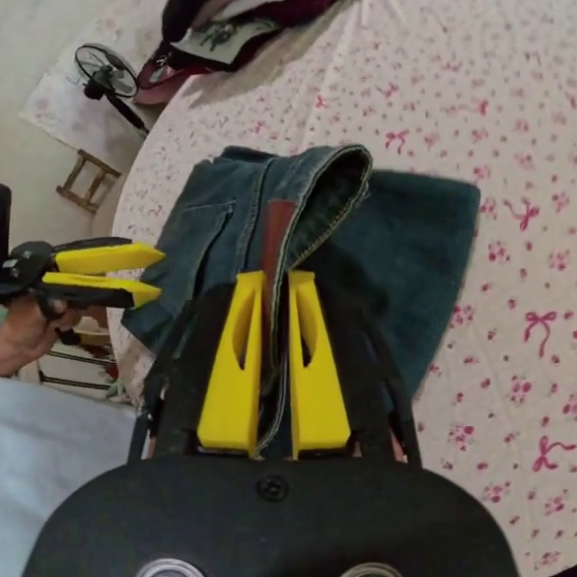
The estimated depth of pixel 207,420 from the camera is 2.5 in.
Seen from the camera, pixel 327,89 lies at a depth of 13.0 in.
Measured from the camera, pixel 410,139 is 9.7 in away.
